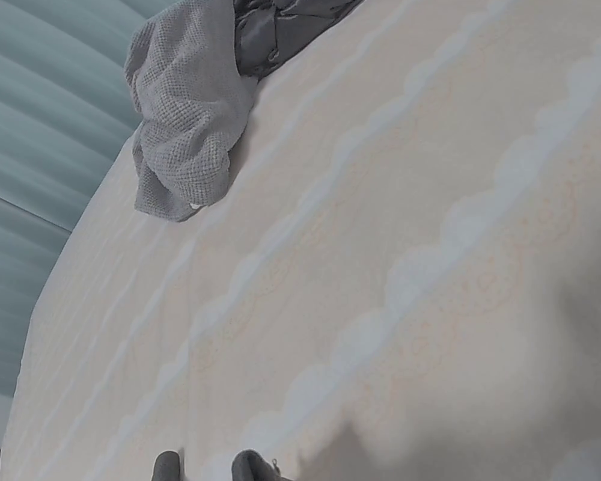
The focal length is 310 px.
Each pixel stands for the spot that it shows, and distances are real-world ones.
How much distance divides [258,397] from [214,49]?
28.3 centimetres

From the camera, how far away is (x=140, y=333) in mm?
217

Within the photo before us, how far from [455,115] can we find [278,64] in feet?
0.74

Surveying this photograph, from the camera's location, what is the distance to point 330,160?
17.1 centimetres

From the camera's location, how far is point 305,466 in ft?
0.30

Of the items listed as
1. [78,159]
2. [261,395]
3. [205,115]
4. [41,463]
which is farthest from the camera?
[78,159]

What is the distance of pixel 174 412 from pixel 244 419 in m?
0.06

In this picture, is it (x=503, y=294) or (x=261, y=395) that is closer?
(x=503, y=294)

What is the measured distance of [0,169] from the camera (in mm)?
1053

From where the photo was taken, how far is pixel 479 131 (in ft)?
0.40

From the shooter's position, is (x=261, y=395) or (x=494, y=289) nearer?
(x=494, y=289)

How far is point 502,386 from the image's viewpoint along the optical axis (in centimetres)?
7.2

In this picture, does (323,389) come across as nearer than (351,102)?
Yes

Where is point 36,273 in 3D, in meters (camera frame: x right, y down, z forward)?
(-1.400, 0.096, 1.311)

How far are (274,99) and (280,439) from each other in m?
0.26

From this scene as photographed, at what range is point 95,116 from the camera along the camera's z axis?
1.18 meters

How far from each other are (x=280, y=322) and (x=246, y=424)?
4.7cm

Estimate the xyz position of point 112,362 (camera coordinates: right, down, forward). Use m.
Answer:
(-0.169, 0.104, 0.232)

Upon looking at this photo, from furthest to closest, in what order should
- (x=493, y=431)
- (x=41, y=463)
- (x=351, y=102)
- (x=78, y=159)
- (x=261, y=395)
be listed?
(x=78, y=159) → (x=41, y=463) → (x=351, y=102) → (x=261, y=395) → (x=493, y=431)

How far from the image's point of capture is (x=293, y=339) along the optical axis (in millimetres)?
125

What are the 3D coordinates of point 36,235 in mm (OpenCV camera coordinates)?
(-1295, -101, 1241)

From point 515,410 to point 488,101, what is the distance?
0.399 ft

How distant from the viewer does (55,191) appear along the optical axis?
1.22m
